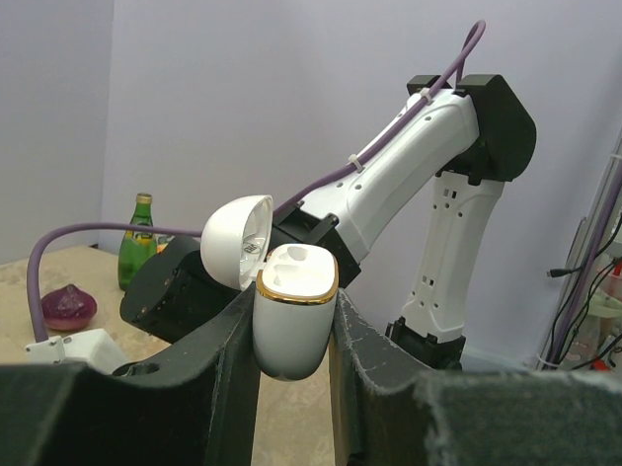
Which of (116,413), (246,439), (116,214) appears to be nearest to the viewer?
(116,413)

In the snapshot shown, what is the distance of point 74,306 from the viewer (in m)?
0.564

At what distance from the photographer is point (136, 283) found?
0.261 m

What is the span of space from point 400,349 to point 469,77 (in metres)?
0.332

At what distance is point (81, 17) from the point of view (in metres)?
0.772

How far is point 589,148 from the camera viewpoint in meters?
0.647

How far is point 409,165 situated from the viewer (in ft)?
1.088

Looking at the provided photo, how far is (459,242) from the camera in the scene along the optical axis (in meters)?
0.419

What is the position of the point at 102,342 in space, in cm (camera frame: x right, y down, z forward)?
(-15.7, 8.2, 28.9)

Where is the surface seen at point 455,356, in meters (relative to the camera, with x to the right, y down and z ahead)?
(0.175, 0.150, 0.459)

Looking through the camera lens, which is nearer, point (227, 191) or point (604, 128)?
point (604, 128)

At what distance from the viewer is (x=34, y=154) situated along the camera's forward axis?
0.747m

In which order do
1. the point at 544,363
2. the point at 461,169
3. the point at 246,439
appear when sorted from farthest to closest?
the point at 544,363, the point at 461,169, the point at 246,439

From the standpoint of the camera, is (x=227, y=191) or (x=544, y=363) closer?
(x=544, y=363)

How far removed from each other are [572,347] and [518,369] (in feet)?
0.344

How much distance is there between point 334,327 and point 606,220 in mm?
720

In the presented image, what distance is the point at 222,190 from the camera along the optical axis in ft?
2.782

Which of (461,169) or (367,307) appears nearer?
(461,169)

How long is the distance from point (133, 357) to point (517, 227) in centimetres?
67.9

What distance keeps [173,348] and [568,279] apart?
775 mm

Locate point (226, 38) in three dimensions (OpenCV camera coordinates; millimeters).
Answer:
(-172, -398, 786)

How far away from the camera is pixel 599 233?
25.24 inches

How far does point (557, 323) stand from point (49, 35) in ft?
3.547
